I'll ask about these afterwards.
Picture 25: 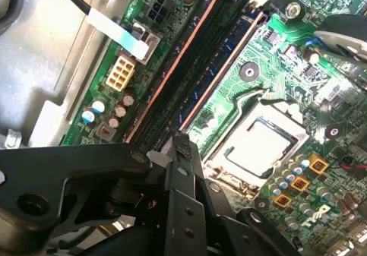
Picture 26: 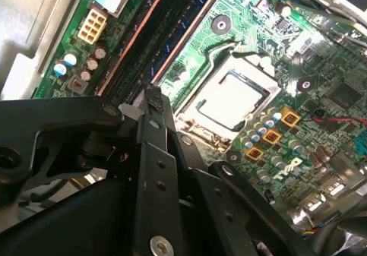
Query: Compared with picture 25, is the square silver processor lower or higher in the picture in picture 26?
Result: higher
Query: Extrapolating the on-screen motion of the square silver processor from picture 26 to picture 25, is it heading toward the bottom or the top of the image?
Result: the bottom
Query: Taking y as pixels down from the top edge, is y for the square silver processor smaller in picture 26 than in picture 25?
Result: yes
